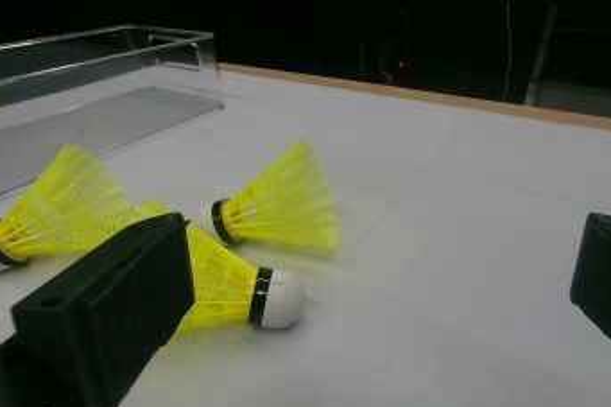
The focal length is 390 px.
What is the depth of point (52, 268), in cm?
21.9
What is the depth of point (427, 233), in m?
0.241
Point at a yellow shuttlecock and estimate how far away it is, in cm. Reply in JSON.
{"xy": [70, 210], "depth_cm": 20.2}
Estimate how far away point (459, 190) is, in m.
0.282
